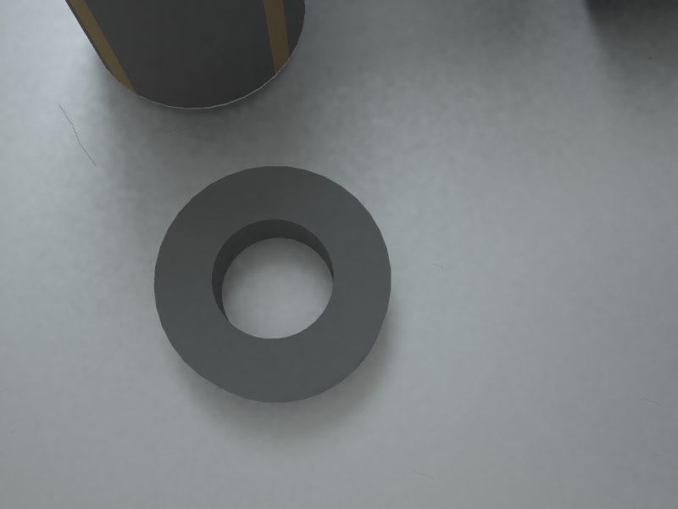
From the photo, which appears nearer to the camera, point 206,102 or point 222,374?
point 222,374

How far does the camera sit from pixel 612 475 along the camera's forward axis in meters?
0.216

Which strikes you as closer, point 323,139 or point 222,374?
point 222,374

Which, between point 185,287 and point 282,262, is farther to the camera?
point 282,262

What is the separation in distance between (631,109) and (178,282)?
14.4 cm

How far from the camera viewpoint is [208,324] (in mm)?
207

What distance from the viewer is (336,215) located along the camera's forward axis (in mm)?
214

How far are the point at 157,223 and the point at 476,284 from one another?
0.094 m

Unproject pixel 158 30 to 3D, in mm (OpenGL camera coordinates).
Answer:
(-43, 54, -193)

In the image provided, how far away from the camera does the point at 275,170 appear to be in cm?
21.7

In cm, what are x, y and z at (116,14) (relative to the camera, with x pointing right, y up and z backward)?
(-5.2, 5.6, -18.9)

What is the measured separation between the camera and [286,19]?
0.221 m

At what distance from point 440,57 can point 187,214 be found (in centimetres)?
9.3

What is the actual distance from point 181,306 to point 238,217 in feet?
0.091

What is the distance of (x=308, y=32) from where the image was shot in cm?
24.8

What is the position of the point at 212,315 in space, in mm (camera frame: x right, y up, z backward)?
(-33, -16, -208)

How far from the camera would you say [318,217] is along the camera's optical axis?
21.4cm

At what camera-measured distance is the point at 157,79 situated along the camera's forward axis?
22.0 centimetres

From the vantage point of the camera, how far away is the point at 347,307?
8.19 inches

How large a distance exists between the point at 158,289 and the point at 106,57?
0.221 ft

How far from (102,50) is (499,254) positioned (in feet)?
0.409
